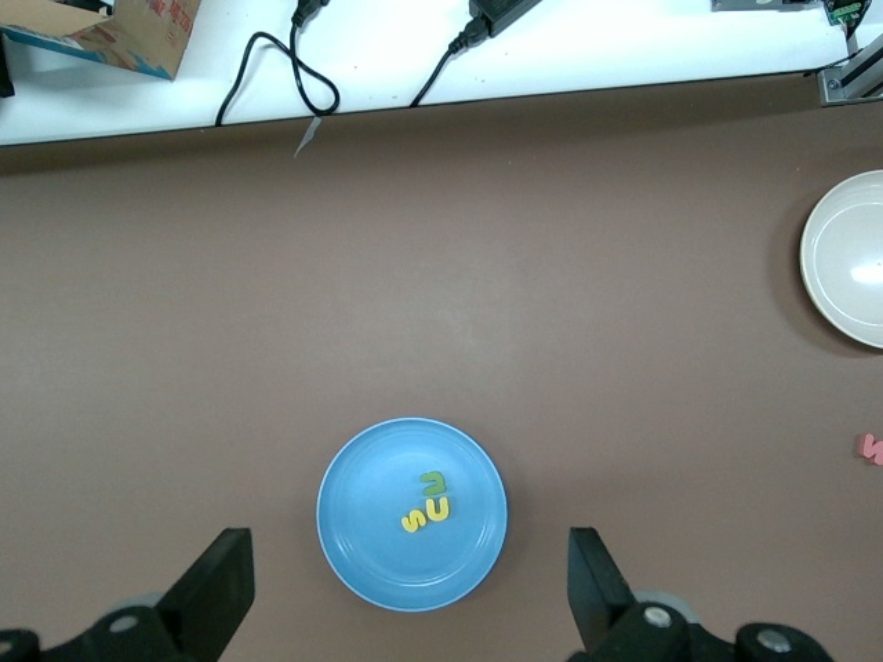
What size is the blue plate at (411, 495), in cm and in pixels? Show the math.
Actual span ≈ 19.9 cm
Edge pixels: (412, 418), (412, 611)
Apparent span = 611 - 418 = 193 px
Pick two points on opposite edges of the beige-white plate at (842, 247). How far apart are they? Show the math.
Actual span ≈ 16.6 cm
Edge pixels: (841, 182), (841, 330)
Apparent span = 330 - 182 = 148 px
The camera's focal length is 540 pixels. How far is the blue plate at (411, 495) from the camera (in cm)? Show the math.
Distance = focal length · actual span / apparent span = 540 · 19.9 / 193 = 55.7 cm
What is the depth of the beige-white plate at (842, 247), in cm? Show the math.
Distance = focal length · actual span / apparent span = 540 · 16.6 / 148 = 60.6 cm
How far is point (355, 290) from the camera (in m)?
0.608
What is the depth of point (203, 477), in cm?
58.8
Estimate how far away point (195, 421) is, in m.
0.595
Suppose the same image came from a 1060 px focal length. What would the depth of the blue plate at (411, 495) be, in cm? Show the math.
Distance = focal length · actual span / apparent span = 1060 · 19.9 / 193 = 109.3 cm
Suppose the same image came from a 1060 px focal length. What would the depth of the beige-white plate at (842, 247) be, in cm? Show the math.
Distance = focal length · actual span / apparent span = 1060 · 16.6 / 148 = 118.9 cm
